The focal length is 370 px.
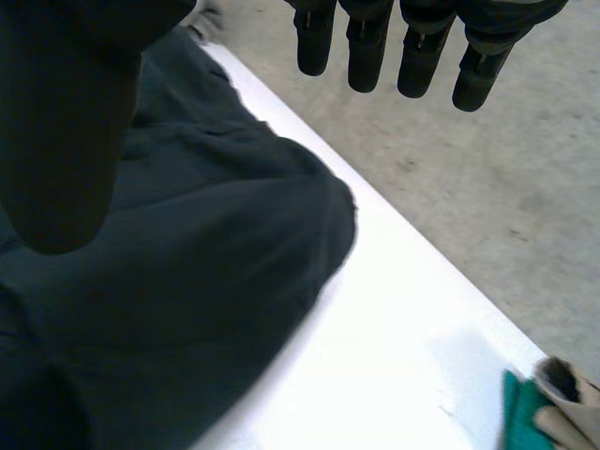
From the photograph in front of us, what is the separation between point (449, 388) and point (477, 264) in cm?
32.9

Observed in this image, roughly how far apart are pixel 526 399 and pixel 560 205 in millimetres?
304

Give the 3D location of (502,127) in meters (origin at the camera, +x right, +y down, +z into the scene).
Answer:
(0.302, -0.138, 0.539)

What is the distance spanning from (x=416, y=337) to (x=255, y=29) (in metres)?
0.645

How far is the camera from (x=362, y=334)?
0.298 m

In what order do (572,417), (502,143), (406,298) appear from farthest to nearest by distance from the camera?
(502,143) → (406,298) → (572,417)

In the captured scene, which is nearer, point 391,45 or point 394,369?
point 394,369

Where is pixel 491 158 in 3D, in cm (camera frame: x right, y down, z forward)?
(29.5, -9.5, 55.5)

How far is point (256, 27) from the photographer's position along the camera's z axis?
28.41 inches

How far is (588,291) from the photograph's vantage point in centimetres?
52.1

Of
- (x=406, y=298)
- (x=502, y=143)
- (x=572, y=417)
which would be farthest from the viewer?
(x=502, y=143)

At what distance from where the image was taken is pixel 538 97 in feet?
1.660

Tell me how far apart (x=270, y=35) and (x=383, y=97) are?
262mm

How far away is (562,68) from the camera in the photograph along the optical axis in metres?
0.480

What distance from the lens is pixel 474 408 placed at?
318mm

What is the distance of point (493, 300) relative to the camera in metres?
0.591

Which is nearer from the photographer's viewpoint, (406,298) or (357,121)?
(406,298)

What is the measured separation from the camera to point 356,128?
657mm

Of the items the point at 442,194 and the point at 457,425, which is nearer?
the point at 457,425

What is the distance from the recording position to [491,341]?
45.9 centimetres

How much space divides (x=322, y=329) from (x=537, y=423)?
7.32 inches

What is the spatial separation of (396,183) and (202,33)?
44.0 cm

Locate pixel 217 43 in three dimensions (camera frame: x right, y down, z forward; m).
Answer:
(-0.160, -0.359, 0.739)
